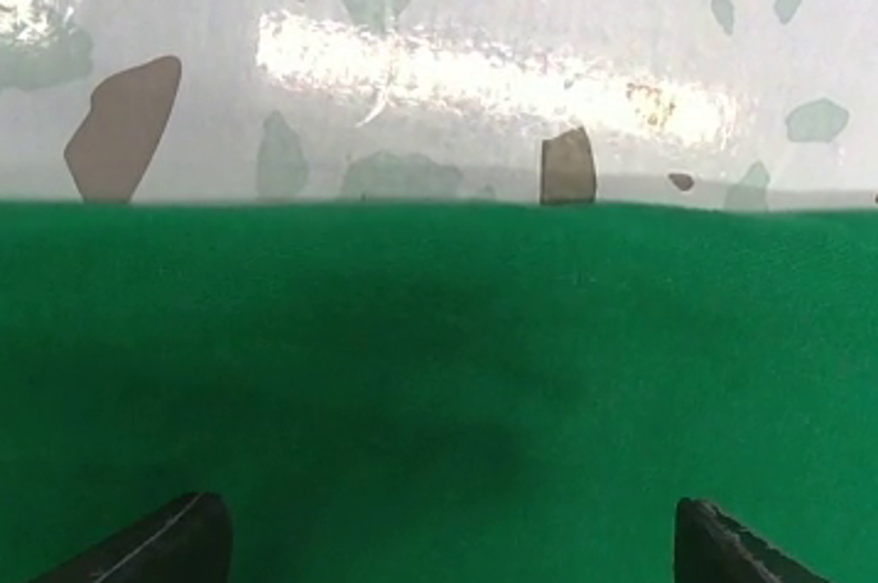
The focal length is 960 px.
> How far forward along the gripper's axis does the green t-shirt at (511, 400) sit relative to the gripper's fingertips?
3.0 cm from the fingertips.
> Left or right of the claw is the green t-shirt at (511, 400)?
Going by the photo, right.
